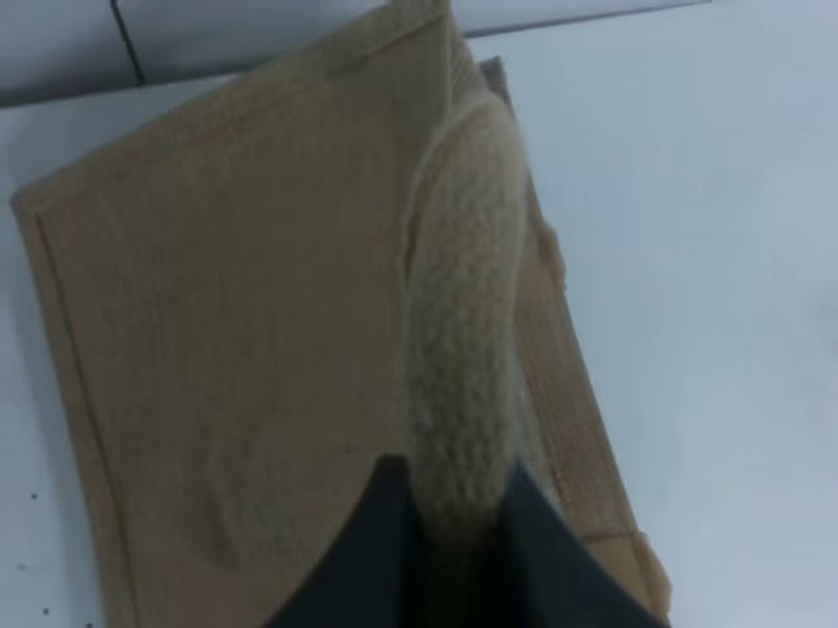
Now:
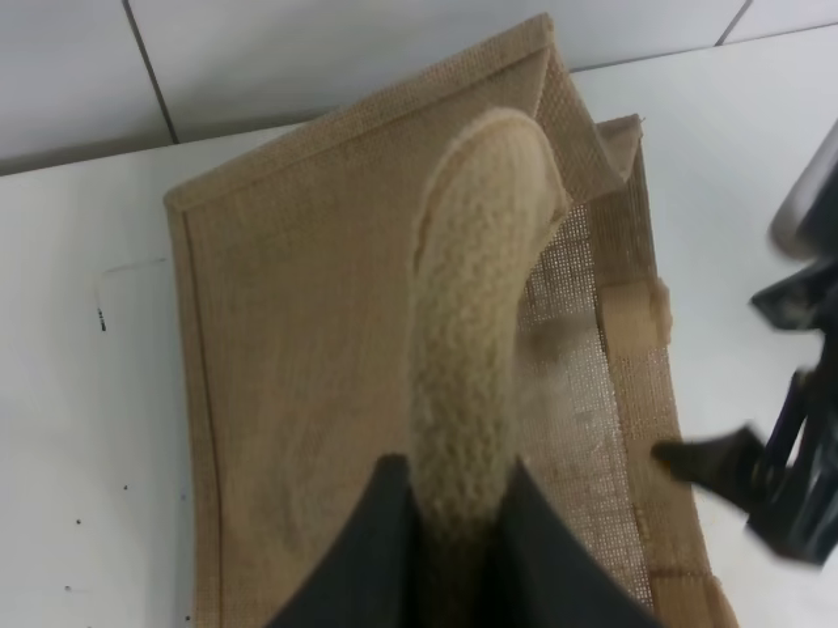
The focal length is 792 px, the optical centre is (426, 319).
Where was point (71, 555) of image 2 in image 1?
[23, 527]
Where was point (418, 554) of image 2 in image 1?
on the gripper
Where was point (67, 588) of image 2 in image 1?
[19, 561]
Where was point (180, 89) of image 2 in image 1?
[144, 20]
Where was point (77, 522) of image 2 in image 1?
[30, 492]
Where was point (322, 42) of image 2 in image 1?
out of view
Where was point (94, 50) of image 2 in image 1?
out of view
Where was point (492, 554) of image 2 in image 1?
on the gripper
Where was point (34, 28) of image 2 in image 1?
out of view
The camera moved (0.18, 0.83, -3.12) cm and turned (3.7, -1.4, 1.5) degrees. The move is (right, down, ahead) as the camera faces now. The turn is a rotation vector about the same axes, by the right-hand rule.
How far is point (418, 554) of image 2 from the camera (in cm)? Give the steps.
Same point in image 1: it moves with the camera, so can't triangulate
Depth ~ 9.9 cm
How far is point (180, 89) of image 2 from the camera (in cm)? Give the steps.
Same point in image 1: (144, 20)
Lens distortion: small
With the camera's turn undone = (144, 20) rotated by (-3.7, 1.4, -1.5) degrees = (165, 86)
Parallax in x = 165 - 180 = -15 px
Pixels from centre = 165 - 426 = -261 px
Depth = (focal length * move right - pixels from centre * move ahead) / parallax = (792 * 0.18 - (-261) * (-3.12)) / (-15) = (142.56 - 814.32) / (-15) = -671.76 / (-15) = 44.8 cm
